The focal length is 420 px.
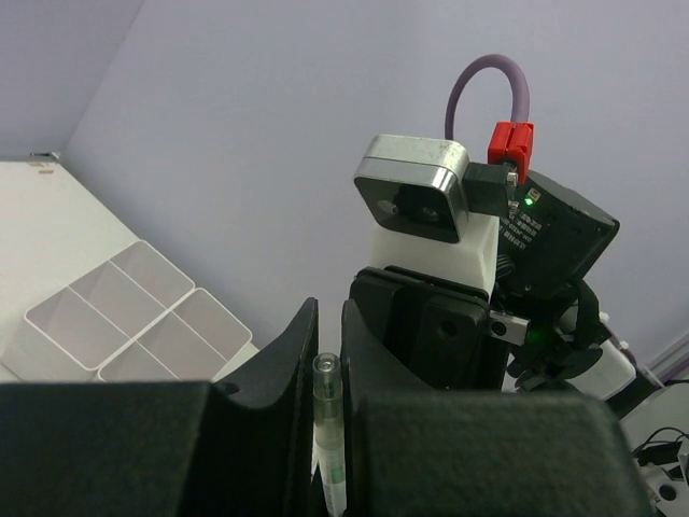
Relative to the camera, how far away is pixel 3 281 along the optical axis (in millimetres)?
513

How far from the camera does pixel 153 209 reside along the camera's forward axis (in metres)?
0.799

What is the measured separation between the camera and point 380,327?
176mm

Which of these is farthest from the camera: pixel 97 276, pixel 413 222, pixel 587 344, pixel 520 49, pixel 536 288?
pixel 520 49

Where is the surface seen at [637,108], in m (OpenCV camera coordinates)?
(0.418, -0.224, 0.605)

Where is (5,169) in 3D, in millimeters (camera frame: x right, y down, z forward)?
(-551, -147, 662)

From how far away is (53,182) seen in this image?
2.355 feet

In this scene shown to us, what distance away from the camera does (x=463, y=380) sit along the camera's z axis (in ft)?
0.545

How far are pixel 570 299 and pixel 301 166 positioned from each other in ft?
1.795

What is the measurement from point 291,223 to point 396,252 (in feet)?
1.872

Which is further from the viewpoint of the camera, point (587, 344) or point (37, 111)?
point (37, 111)

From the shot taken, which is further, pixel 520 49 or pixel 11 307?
pixel 520 49

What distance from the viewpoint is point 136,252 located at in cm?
52.9

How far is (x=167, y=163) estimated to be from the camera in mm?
775

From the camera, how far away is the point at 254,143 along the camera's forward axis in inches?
28.92

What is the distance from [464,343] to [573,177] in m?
0.590

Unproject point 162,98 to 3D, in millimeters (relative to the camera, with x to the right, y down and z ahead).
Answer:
(-343, -296, 754)

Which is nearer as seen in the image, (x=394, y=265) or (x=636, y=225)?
(x=394, y=265)

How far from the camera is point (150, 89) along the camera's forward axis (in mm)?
755

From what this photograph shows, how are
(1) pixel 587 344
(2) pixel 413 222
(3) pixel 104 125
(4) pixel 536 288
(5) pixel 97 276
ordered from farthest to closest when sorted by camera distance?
(3) pixel 104 125
(5) pixel 97 276
(1) pixel 587 344
(4) pixel 536 288
(2) pixel 413 222

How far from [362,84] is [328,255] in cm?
29.0

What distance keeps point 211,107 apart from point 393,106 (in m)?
0.322

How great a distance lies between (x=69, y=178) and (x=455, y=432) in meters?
0.907
